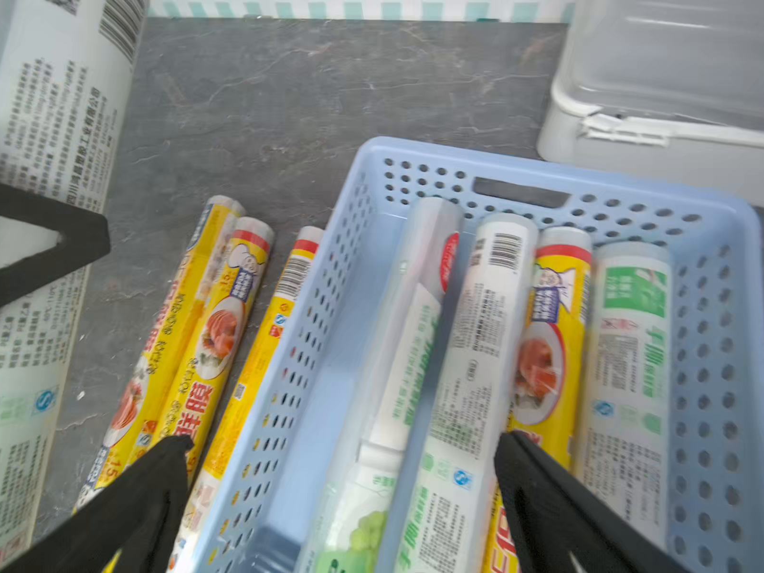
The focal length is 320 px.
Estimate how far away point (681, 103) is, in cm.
23.5
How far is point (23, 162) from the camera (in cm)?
11.6
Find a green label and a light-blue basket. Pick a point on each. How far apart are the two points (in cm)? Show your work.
Green label: pixel (634, 285), depth ~ 22.3 cm
Light-blue basket: pixel (615, 196), depth ~ 22.3 cm
Gap in the image plane ~ 5.9 cm
Depth gap = 22.3 - 22.3 = 0.0 cm
Total distance = sqrt(gap in the image plane**2 + depth gap**2) = sqrt(5.9**2 + 0.0**2) = 5.9 cm
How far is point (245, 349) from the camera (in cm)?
31.2
